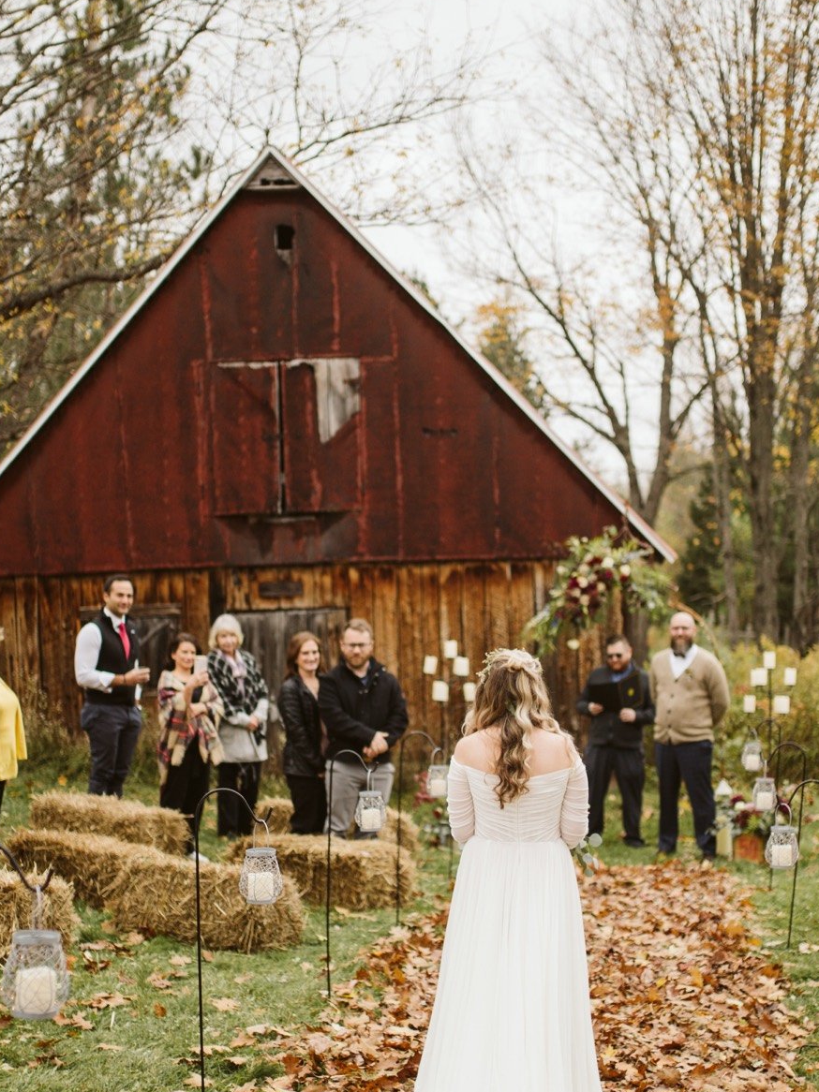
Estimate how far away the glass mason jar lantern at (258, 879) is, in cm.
615.6
